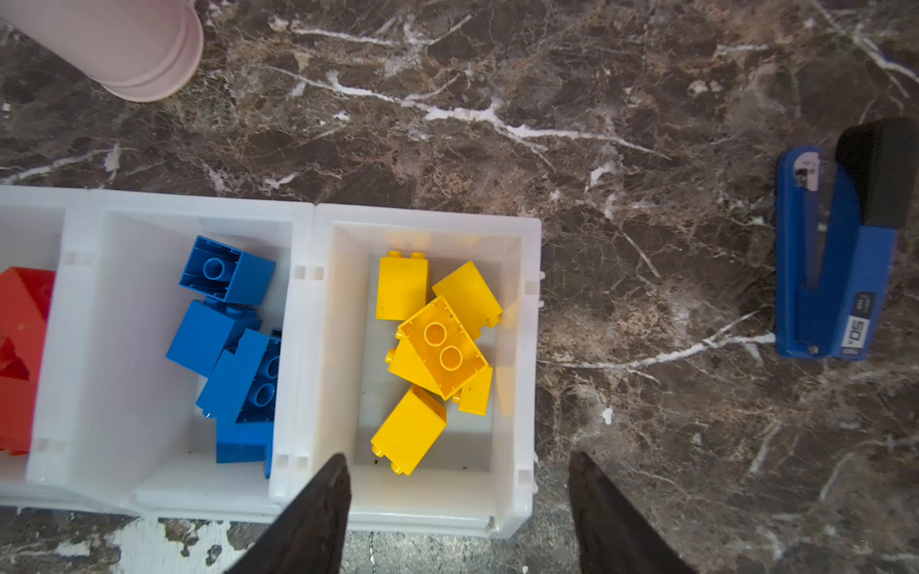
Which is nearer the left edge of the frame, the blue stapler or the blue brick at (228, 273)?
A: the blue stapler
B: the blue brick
B
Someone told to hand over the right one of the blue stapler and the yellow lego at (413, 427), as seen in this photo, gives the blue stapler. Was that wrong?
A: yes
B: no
B
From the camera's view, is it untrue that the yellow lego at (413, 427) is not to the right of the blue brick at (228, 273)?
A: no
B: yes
B
